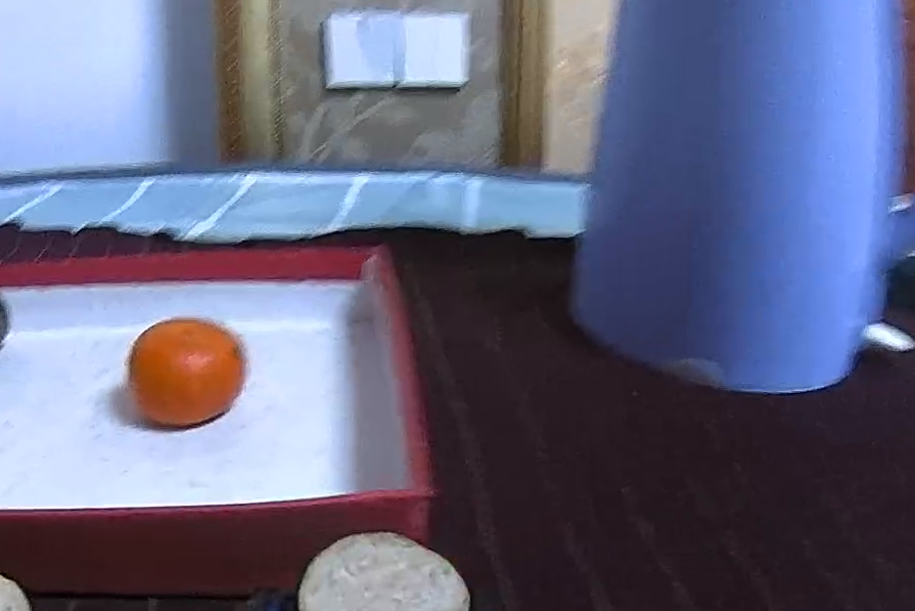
(1) need width of the orange seen at (186, 366)
In millimetres, please.
Solution: The orange seen at (186, 366) is roughly 41 millimetres across.
(2) What's the depth to the red-rimmed white tray in millimetres?
Solution: The red-rimmed white tray sits 343 millimetres from the camera.
(3) From the camera, how far is the blue jug in millimetres?
Solution: The camera is separated from the blue jug by 275 millimetres.
